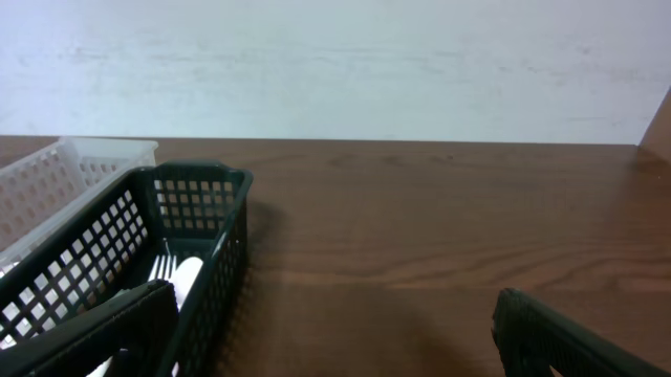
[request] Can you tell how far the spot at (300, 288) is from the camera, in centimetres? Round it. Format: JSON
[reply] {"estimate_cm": 32}
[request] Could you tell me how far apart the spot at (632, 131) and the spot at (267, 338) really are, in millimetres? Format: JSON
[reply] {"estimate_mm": 698}
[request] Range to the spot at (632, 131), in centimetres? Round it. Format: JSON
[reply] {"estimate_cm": 59}
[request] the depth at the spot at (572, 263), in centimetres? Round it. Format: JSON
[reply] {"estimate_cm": 35}
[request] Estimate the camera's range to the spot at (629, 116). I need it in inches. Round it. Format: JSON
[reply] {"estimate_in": 23}
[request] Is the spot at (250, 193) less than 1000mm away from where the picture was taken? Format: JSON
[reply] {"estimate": true}
